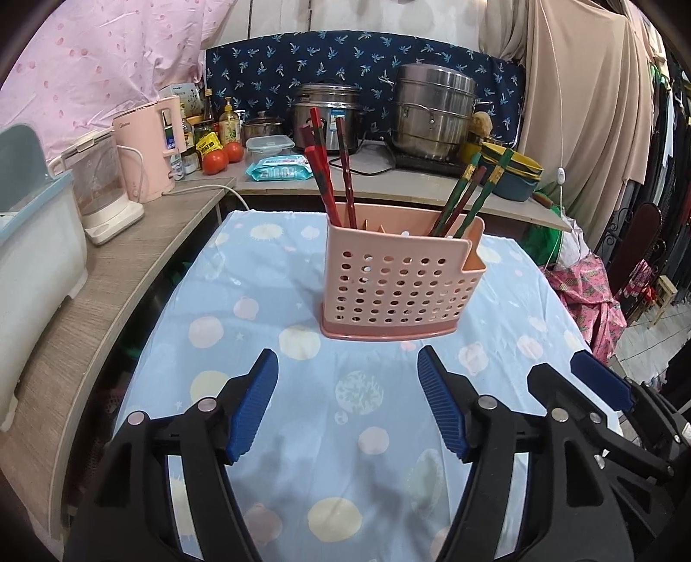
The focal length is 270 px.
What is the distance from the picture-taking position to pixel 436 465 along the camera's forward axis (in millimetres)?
203

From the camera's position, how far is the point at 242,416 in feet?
0.237

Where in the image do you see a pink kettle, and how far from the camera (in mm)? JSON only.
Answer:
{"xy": [147, 147], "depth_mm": 428}

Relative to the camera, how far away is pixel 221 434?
63 mm

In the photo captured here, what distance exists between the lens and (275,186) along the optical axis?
0.620 m

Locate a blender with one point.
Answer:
[104,190]

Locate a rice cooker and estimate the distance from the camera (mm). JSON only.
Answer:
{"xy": [328, 117], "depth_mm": 751}

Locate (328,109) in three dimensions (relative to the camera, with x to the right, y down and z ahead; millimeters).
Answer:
(-57, -557, 736)

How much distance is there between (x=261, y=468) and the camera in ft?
0.627

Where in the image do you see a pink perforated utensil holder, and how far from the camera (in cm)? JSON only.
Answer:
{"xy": [402, 285], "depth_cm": 26.8}

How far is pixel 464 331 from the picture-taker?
1.103 feet

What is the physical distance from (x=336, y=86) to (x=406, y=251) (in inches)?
30.33

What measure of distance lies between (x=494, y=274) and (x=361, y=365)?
32.6cm

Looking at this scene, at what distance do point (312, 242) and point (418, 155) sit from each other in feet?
1.811

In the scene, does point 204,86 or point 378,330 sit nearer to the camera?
point 378,330

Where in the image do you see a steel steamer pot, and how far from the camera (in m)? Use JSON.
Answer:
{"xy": [432, 113], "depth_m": 0.656}

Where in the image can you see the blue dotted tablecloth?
(259, 346)

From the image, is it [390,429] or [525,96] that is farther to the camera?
[525,96]

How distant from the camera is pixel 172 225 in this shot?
0.413 meters

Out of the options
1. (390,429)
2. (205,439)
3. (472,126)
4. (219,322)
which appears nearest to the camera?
(205,439)

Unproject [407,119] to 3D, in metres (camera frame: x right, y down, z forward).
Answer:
(0.192, -0.510, 0.715)

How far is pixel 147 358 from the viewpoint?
0.255m

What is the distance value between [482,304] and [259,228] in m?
0.416
